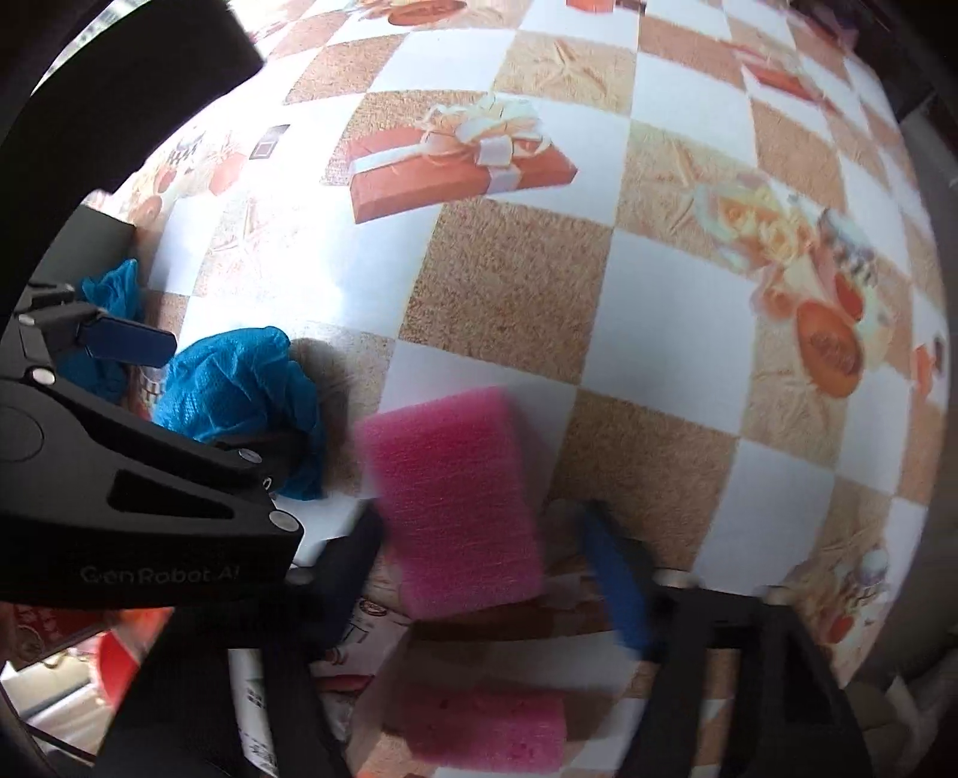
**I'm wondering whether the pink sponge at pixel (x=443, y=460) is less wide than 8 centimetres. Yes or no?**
yes

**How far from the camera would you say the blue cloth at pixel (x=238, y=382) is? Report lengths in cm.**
10.4 centimetres

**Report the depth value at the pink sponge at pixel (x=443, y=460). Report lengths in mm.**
109 millimetres

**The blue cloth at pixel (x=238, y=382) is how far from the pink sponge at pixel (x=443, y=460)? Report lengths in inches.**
2.9 inches

